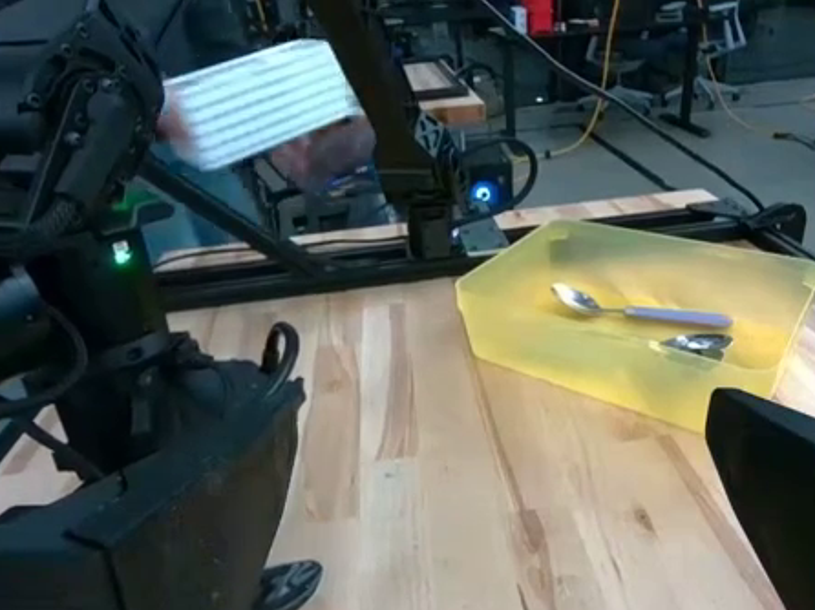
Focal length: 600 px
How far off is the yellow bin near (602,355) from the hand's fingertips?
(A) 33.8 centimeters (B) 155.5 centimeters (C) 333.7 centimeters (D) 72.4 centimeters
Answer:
(A) 33.8 centimeters
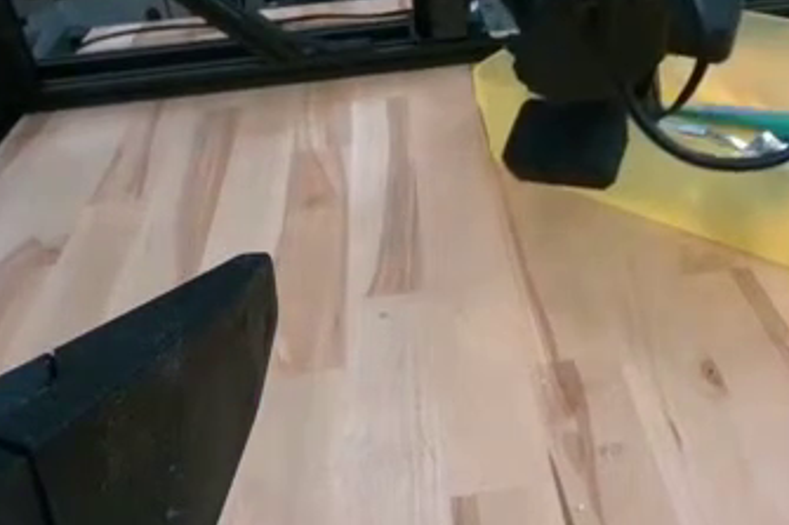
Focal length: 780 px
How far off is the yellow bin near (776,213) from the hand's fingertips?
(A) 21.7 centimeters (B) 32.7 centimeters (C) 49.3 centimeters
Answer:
(B) 32.7 centimeters
